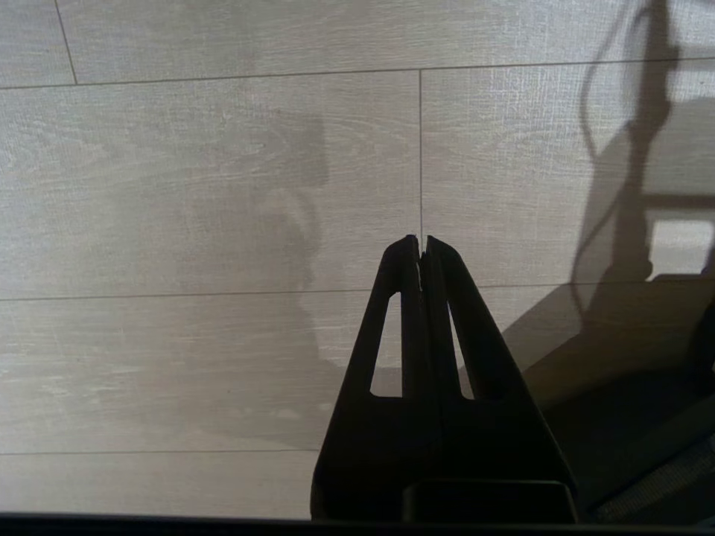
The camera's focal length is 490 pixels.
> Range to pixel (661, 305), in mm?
454 millimeters
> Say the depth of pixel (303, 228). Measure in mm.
447 millimeters
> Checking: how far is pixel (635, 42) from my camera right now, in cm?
37.1 centimeters
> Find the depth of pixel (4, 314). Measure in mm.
504 millimeters
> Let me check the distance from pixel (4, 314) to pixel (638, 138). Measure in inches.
24.7 inches
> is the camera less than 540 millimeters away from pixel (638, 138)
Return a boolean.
true
